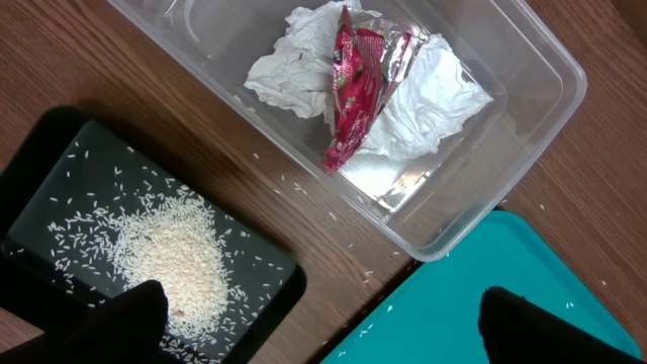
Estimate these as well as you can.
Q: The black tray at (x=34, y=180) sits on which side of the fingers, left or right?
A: That's left.
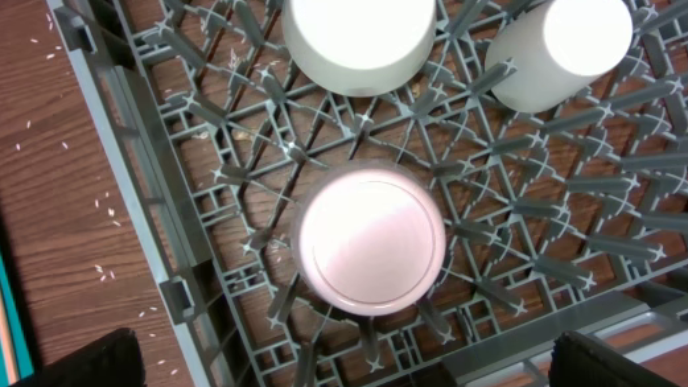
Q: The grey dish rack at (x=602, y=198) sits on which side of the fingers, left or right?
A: That's right.
